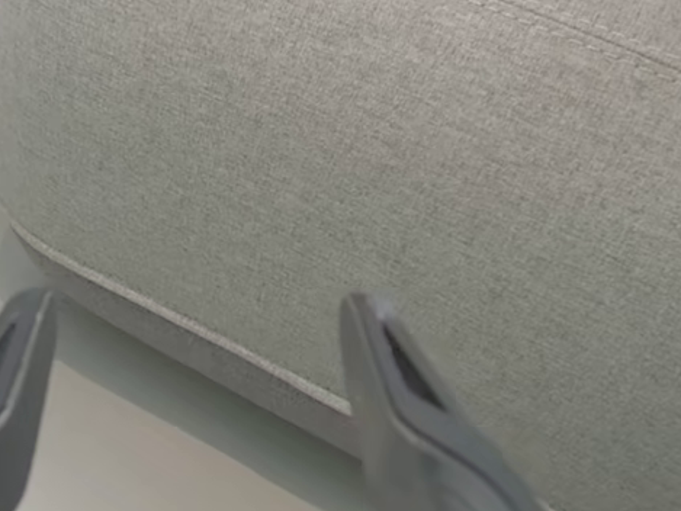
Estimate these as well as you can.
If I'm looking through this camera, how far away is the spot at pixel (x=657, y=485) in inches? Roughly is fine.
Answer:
14
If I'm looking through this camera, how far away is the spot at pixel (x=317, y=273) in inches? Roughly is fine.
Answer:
13
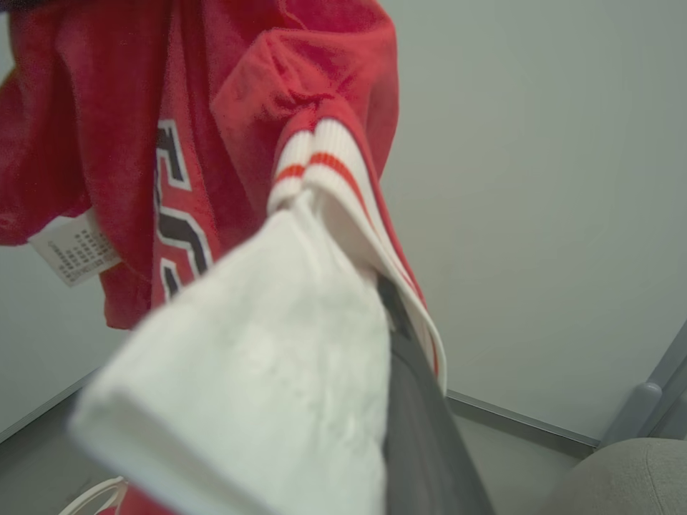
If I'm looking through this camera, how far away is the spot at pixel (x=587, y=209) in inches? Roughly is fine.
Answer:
20
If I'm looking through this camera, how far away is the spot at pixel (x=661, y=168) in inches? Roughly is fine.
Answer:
18
